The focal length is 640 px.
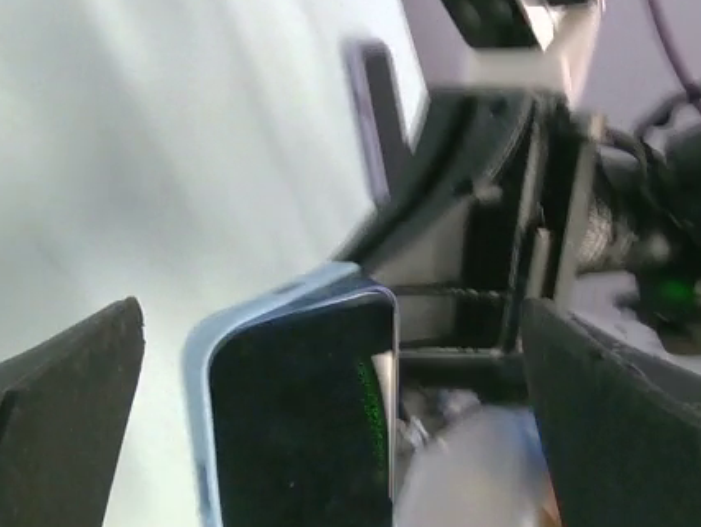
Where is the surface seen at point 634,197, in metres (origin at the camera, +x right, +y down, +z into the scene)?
(0.123, -0.029, 0.278)

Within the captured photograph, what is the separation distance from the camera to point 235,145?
40.4cm

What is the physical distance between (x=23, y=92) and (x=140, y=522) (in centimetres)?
21.4

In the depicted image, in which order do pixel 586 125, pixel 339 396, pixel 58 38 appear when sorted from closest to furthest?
1. pixel 339 396
2. pixel 586 125
3. pixel 58 38

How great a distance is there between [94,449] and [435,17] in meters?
0.702

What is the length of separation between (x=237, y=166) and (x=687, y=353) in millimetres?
279

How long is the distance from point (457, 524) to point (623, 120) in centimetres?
48.7

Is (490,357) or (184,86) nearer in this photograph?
(490,357)

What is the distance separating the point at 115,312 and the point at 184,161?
24.4 centimetres

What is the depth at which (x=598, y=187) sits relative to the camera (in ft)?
0.856

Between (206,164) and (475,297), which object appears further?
(206,164)

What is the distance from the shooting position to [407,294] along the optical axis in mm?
233

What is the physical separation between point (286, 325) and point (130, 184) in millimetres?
172

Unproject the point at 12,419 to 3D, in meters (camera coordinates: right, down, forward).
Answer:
(-0.048, 0.022, 0.090)

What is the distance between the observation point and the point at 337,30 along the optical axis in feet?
1.742

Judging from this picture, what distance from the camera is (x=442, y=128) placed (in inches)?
10.22

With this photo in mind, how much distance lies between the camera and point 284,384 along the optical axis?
0.201 metres

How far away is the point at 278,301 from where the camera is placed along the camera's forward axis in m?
0.199

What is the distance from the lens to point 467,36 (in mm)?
270

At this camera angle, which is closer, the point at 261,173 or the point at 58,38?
the point at 58,38

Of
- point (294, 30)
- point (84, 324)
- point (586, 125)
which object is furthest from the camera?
point (294, 30)

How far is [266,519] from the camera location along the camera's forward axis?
0.213m

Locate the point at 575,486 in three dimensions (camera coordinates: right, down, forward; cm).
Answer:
(4.1, 4.0, 11.8)
